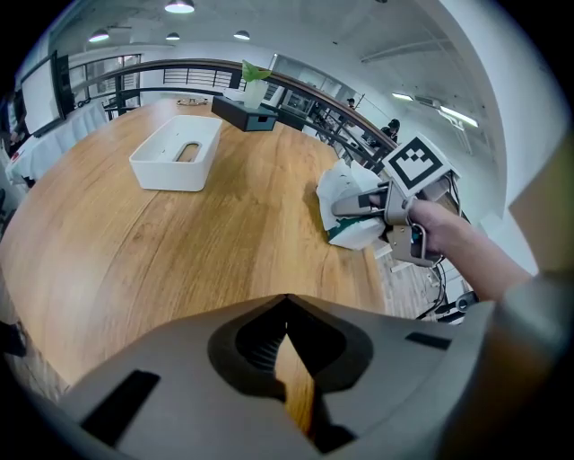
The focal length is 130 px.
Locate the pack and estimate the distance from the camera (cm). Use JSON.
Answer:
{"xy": [335, 186], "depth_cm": 24.5}

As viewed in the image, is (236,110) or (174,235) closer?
(174,235)

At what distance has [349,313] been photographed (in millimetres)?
73

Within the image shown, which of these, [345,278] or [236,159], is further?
[236,159]

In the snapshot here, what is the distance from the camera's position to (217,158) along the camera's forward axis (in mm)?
266

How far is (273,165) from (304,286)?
0.293m

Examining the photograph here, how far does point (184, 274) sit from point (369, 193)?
0.277m

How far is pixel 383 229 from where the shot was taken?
20.8 centimetres

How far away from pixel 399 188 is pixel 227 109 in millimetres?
570

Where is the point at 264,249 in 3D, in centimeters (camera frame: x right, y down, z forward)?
(-3.4, 2.8, 19.8)

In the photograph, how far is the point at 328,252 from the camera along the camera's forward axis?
244 millimetres

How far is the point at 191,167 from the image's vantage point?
0.160 meters

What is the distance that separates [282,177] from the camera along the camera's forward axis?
1.038ft

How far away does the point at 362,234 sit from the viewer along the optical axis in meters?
0.221

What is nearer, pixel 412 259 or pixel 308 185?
pixel 412 259

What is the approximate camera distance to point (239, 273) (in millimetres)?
165

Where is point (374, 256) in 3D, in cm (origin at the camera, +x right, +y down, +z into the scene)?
(21.4, 6.4, 29.6)

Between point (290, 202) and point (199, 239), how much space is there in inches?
7.10
